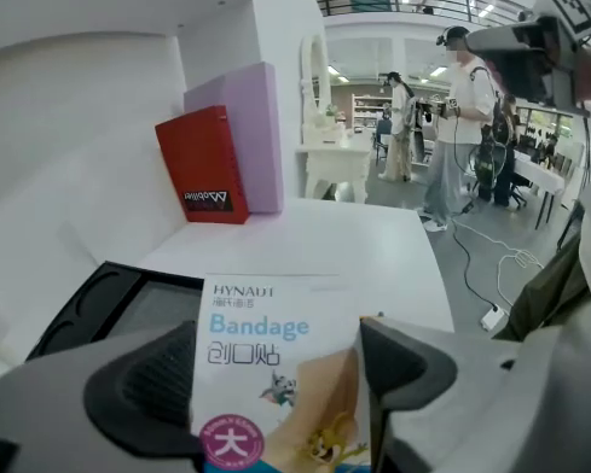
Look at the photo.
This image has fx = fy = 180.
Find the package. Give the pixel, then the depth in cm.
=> column 279, row 395, 6.2 centimetres
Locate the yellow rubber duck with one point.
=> no yellow rubber duck visible
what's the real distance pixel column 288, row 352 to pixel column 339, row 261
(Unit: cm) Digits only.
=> 23.9
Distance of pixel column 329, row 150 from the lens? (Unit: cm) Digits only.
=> 105.0
